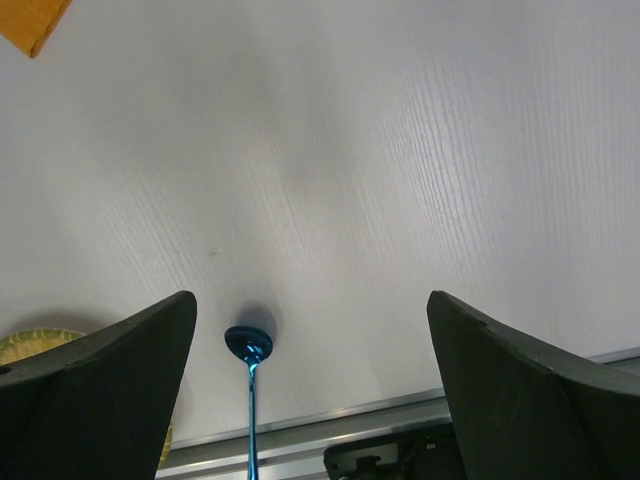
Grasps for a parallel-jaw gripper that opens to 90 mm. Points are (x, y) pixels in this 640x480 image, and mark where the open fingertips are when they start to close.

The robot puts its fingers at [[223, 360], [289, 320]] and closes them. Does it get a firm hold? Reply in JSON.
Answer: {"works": true}

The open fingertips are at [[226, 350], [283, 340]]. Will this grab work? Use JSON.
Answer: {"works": true}

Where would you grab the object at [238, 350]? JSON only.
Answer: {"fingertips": [[223, 359], [287, 318]]}

